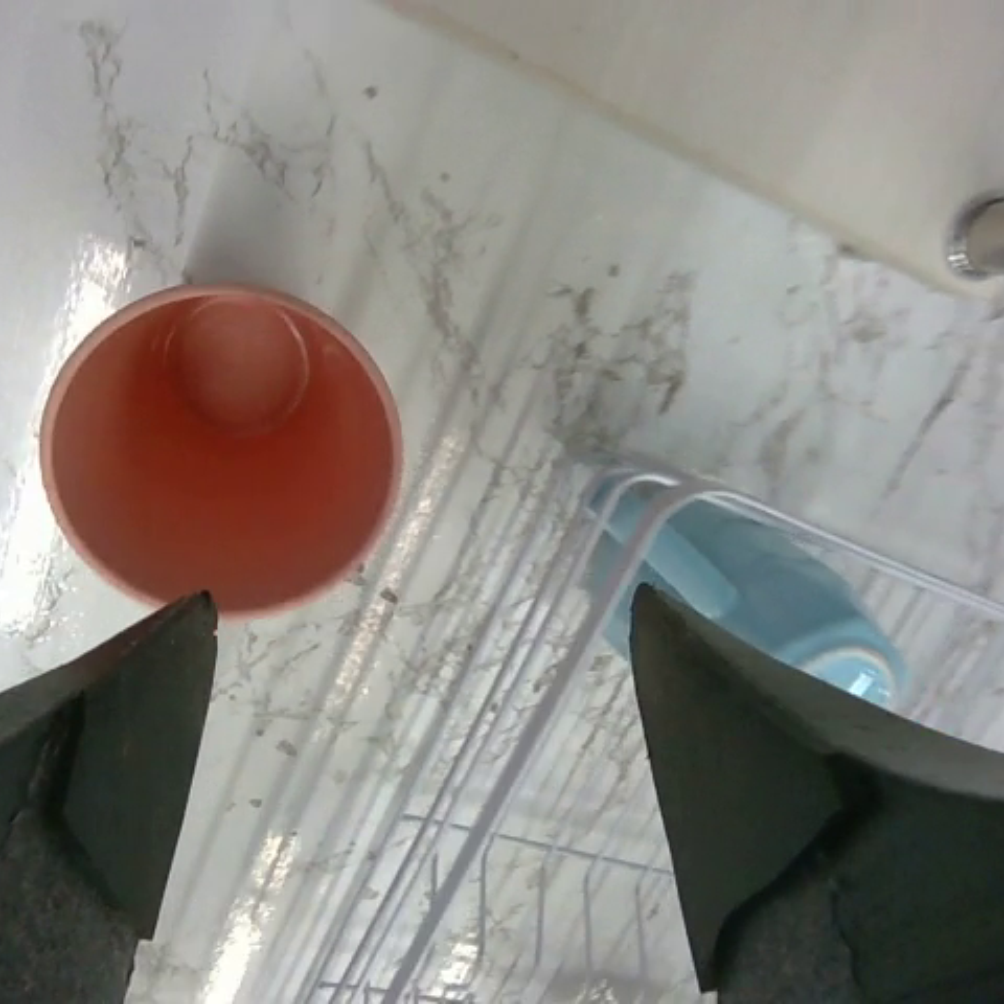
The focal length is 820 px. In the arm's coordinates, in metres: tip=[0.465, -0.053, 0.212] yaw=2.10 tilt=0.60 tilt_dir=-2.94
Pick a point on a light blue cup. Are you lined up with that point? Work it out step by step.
Light blue cup: at (733, 565)
Spot straight below the gripper: (357, 475)
Error right in the image ≈ 0.134 m
Error up in the image ≈ -0.047 m
Image right, in the arm's axes = (cos(yaw), sin(yaw)) = (cos(2.10), sin(2.10)) = (-0.505, 0.863)
Image up, in the arm's axes = (-sin(yaw), cos(yaw)) = (-0.863, -0.505)
Move = error right × image right + error up × image up = 0.134 × (-0.505, 0.863) + (-0.047) × (-0.863, -0.505) = (-0.027, 0.139) m
New position = tip + move = (0.465, -0.053) + (-0.027, 0.139) = (0.438, 0.086) m
Length of the move = √((-0.027)² + 0.139²) = 0.142 m
Lined up (within 0.02 m)? 0.142 ≥ 0.02, so no
